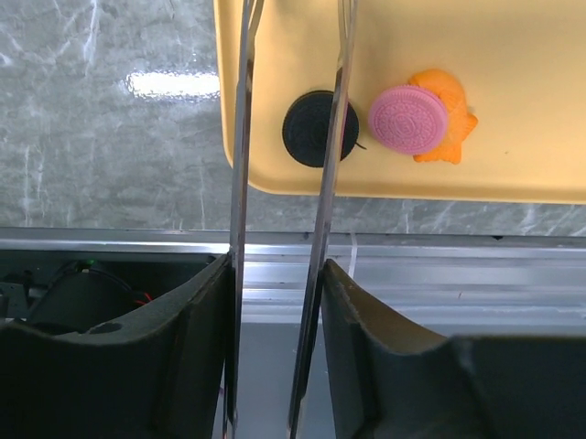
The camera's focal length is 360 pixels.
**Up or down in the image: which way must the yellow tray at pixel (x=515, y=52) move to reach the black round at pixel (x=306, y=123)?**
Down.

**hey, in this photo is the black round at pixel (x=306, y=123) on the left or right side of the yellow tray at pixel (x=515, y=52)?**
Left.

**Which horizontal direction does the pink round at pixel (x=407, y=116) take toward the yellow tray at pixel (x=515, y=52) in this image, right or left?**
Right.

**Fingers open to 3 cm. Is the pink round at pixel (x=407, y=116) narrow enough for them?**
No.

